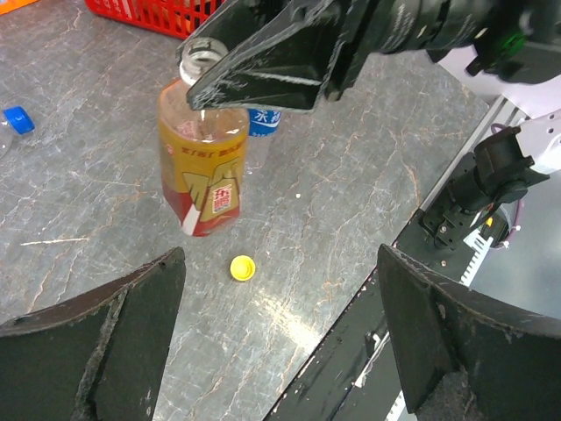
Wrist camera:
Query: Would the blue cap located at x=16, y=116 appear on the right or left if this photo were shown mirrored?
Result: right
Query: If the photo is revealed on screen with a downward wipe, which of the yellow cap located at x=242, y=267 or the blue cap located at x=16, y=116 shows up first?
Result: the blue cap
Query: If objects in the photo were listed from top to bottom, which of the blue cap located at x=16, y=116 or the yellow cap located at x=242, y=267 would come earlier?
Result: the blue cap
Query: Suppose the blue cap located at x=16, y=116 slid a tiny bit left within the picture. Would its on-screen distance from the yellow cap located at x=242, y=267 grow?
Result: yes
